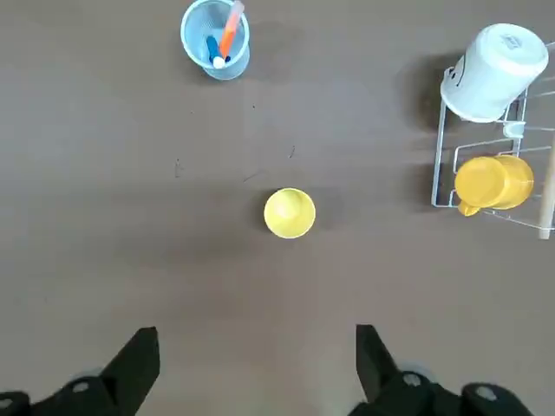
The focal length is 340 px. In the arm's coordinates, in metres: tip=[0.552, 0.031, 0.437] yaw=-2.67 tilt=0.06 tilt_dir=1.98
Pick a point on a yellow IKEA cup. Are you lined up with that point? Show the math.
Yellow IKEA cup: at (498, 182)
Where the gripper would land: (275, 201)
Offset right in the picture: about 0.279 m
Offset up in the picture: about 0.039 m
Picture right, in the arm's axes = (cos(yaw), sin(yaw)) = (cos(-2.67), sin(-2.67)) = (-0.891, -0.454)
Picture up, in the arm's axes = (-sin(yaw), cos(yaw)) = (0.454, -0.891)
Move = offset right * picture right + offset up * picture up = 0.279 * (-0.891, -0.454) + 0.039 * (0.454, -0.891) = (-0.231, -0.161) m
New position = tip + move = (0.552, 0.031) + (-0.231, -0.161) = (0.321, -0.130) m
Distance to move = sqrt((-0.231)^2 + (-0.161)^2) = 0.282 m
Lined up (within 0.02 m)? 0.282 >= 0.02, so no
